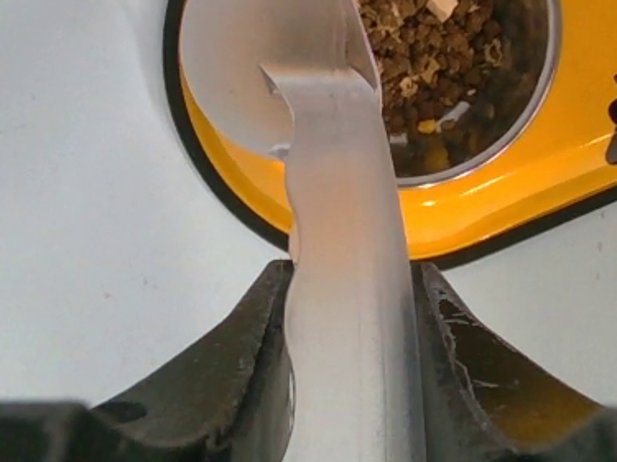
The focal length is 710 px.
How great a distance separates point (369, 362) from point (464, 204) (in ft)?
0.655

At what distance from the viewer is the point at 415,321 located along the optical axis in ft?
0.399

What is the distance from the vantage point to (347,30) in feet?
0.486

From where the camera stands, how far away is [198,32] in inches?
6.28

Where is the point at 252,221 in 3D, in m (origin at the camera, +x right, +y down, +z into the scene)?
(-0.026, -0.005, 0.342)

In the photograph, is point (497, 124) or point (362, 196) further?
point (497, 124)

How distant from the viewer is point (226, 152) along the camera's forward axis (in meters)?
0.332

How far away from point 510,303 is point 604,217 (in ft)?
0.206

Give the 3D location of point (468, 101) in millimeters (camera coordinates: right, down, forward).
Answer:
(76, -61, 325)

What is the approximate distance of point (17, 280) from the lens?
0.350 metres

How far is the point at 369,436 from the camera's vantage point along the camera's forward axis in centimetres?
10.8

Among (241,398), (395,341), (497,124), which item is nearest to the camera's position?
(241,398)

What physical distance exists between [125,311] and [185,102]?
104mm

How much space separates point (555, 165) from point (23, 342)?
260 mm

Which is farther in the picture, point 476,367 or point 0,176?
point 0,176

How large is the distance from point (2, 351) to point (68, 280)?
4.5 cm

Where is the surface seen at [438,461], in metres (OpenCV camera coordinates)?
(0.017, 0.030, 0.092)

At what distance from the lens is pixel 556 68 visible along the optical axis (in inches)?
11.37

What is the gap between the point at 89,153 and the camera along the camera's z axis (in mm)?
347

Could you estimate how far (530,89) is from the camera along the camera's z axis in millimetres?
293

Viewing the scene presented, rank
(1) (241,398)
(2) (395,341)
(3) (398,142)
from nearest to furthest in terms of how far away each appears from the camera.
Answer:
(1) (241,398), (2) (395,341), (3) (398,142)

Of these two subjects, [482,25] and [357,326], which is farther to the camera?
[482,25]

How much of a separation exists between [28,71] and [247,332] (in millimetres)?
289
